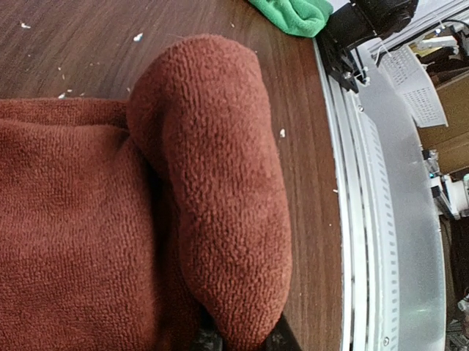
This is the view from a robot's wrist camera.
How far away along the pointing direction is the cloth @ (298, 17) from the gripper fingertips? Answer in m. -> About 0.213 m, forward only.
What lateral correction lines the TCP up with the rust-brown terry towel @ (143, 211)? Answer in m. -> My estimate is 0.032 m to the left.
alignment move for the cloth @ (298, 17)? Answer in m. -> Slide 0.059 m to the right and 0.159 m up.
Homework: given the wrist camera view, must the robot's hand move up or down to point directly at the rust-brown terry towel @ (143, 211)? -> Move up in the image.
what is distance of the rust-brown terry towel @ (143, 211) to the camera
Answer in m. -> 0.076 m, roughly.
